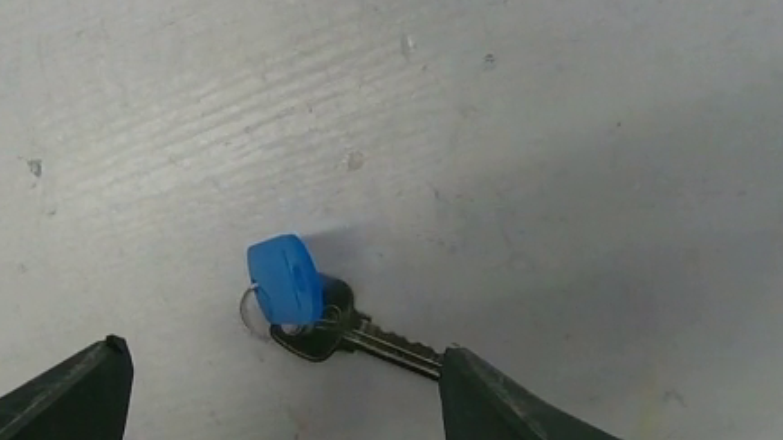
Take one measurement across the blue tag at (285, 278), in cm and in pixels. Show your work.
Real size ~ 2.2 cm
Opposite edges: (272, 238), (300, 324)
Apparent size = sqrt((300 - 272)**2 + (324 - 238)**2) = 90 px
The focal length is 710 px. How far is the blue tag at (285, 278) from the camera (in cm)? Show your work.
Depth = focal length * real size / apparent size = 710 * 2.2 / 90 = 17.4 cm
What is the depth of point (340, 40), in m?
0.19
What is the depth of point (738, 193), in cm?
18.2
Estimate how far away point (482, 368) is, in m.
0.13
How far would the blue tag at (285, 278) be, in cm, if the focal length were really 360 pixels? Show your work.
Depth = focal length * real size / apparent size = 360 * 2.2 / 90 = 8.8 cm
